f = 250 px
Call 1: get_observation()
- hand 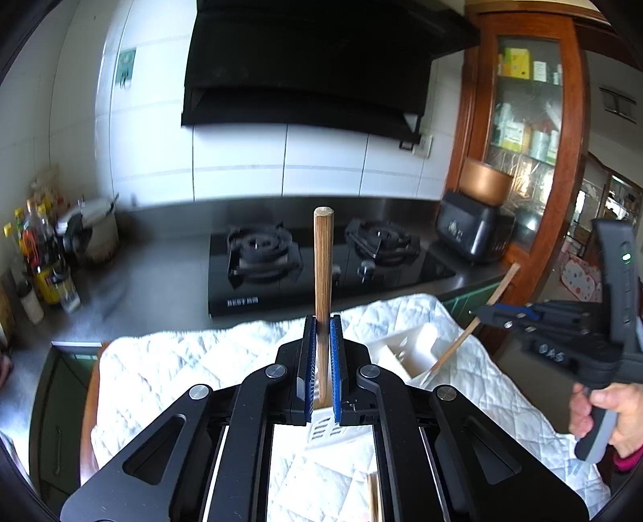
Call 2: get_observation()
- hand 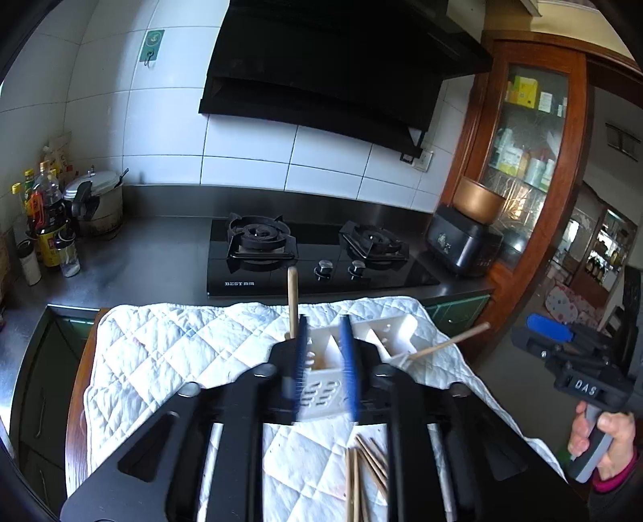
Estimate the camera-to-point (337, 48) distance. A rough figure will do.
61 centimetres
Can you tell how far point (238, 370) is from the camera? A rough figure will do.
35 centimetres
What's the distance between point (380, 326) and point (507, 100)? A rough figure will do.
133 centimetres
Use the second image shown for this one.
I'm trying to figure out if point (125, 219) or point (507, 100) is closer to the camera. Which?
point (125, 219)
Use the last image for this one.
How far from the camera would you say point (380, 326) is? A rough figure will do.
34 centimetres
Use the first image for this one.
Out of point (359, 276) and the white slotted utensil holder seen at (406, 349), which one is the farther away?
point (359, 276)
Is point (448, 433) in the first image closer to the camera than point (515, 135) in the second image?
yes
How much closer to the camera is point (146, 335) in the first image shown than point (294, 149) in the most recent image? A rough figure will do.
47 centimetres
